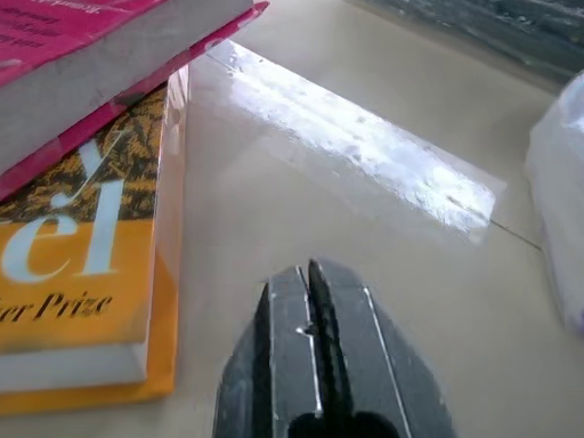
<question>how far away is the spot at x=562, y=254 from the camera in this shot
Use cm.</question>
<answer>about 13.8 cm</answer>
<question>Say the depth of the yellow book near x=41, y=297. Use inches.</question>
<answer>about 4.1 in</answer>
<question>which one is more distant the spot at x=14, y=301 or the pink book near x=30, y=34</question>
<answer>the pink book near x=30, y=34</answer>
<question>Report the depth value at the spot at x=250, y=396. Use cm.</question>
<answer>about 6.3 cm</answer>
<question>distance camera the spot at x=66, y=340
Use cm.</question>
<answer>about 9.8 cm</answer>
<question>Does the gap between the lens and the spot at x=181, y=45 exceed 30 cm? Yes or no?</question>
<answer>no</answer>
